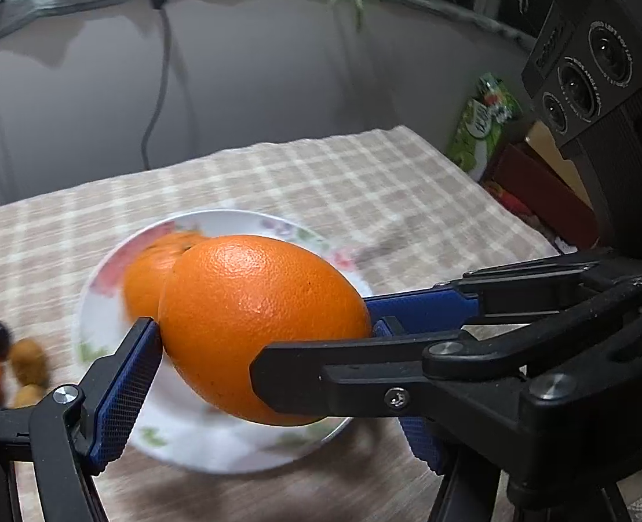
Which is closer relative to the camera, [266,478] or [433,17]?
[266,478]

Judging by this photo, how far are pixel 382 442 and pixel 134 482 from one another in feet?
0.456

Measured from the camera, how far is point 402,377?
0.065 meters

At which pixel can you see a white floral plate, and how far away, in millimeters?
[321,440], 154 millimeters

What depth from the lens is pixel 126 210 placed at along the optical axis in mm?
274

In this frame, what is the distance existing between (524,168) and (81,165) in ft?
2.874

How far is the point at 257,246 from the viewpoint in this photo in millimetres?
111

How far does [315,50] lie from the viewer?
18.74 inches

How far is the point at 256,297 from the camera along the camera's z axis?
9.7cm

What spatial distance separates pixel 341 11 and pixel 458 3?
60.56 inches

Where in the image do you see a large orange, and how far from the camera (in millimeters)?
[257,289], 98 millimeters

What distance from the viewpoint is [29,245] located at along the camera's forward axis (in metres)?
0.221

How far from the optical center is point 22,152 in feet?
1.096

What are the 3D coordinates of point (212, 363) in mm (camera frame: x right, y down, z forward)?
(-30, 29, 94)

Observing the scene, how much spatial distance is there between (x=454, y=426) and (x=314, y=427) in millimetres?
123

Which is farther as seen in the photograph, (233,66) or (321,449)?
(233,66)

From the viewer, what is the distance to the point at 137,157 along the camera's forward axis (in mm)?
447

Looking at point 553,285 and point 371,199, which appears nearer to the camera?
point 553,285

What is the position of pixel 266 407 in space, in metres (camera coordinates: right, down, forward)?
(-0.015, 0.042, 0.096)
